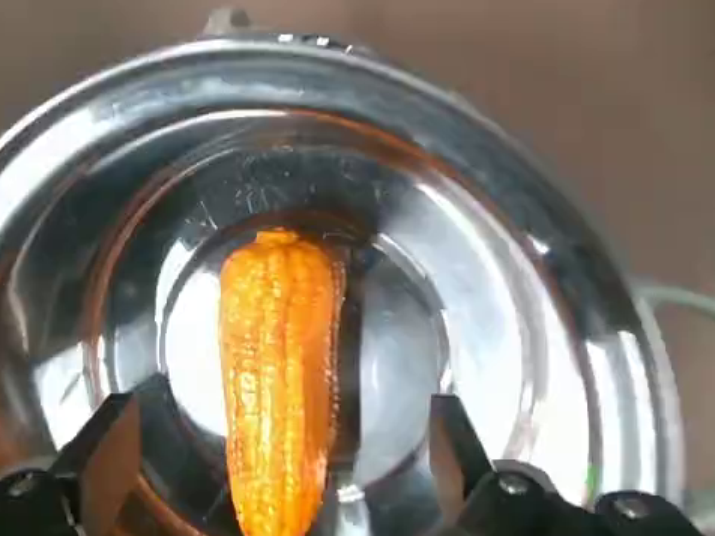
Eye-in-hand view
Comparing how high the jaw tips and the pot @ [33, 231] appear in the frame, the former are lower.
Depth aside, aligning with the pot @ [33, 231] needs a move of 9.1 cm to the left and 3.9 cm up.
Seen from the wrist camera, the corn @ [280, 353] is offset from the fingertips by 0.5 cm to the left.
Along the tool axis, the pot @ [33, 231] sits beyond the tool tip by 5.0 cm.
